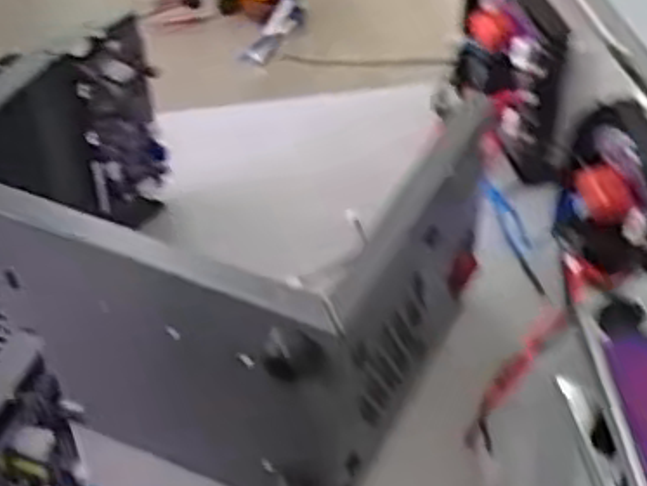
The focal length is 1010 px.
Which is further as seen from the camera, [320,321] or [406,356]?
[406,356]

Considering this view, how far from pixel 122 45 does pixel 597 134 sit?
0.28 meters

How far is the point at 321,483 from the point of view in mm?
500

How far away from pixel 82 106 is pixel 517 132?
0.30 m

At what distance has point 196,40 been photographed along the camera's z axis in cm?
91.8

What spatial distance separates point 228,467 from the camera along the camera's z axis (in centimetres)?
51.1

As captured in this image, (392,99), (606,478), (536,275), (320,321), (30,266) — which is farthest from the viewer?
(392,99)

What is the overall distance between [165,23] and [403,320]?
555 mm

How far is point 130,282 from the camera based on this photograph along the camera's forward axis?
1.460 ft

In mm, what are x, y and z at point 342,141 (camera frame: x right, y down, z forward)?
(15, -78, 777)

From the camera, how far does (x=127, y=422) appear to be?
0.53m

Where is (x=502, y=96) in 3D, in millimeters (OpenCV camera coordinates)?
(119, -97, 670)

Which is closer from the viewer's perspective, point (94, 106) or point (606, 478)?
point (606, 478)

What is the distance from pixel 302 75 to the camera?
2.748 ft

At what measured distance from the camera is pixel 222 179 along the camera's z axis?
794 millimetres

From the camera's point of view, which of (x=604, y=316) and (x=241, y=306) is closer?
(x=241, y=306)

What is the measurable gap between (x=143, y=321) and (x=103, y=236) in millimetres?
48

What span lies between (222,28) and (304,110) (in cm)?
24.3

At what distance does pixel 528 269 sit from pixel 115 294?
0.917 feet

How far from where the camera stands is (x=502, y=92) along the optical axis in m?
0.67

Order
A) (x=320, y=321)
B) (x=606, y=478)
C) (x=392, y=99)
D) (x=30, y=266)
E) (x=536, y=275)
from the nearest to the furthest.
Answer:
1. (x=320, y=321)
2. (x=30, y=266)
3. (x=606, y=478)
4. (x=536, y=275)
5. (x=392, y=99)

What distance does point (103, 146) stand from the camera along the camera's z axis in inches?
23.72

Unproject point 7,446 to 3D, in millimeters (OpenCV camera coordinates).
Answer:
(-121, 78, 390)
